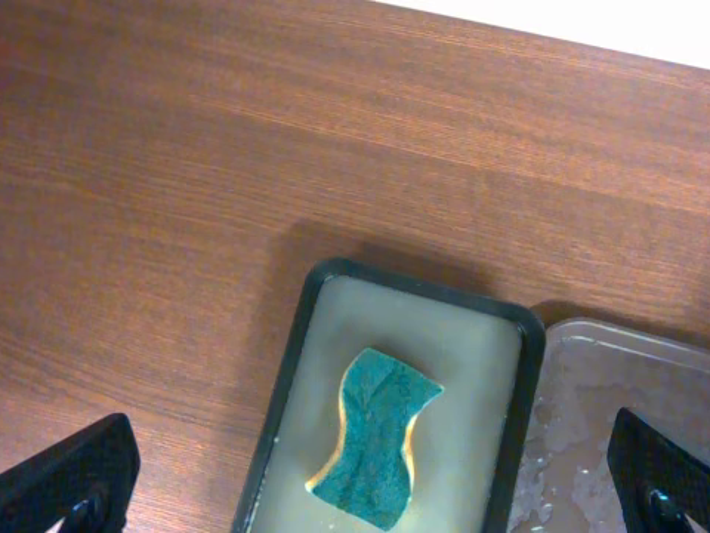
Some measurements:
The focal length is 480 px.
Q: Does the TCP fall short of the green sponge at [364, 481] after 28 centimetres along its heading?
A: No
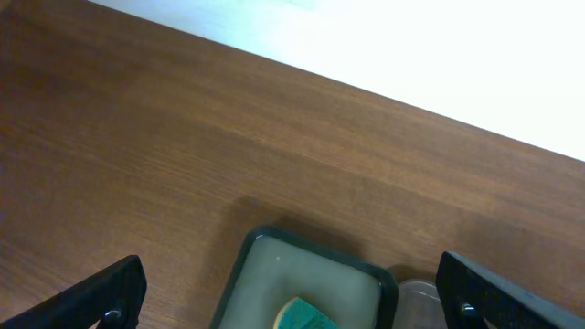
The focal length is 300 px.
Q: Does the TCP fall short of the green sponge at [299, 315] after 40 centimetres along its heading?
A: No
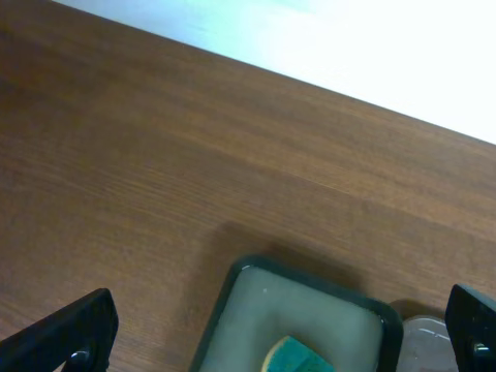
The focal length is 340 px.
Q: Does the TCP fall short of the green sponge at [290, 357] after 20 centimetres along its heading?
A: No
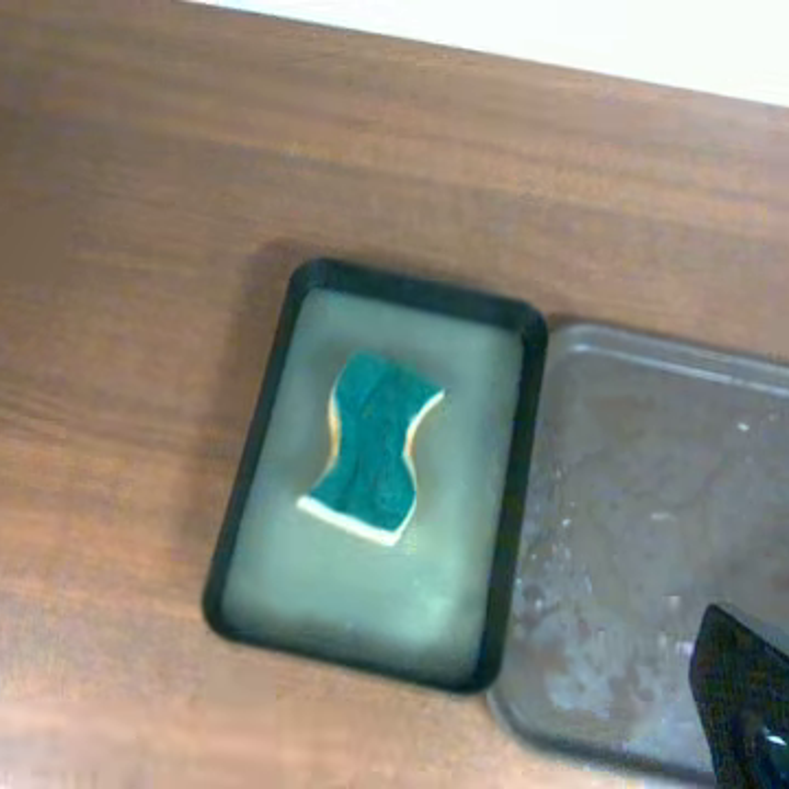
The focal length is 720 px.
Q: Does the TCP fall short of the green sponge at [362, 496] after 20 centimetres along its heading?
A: Yes
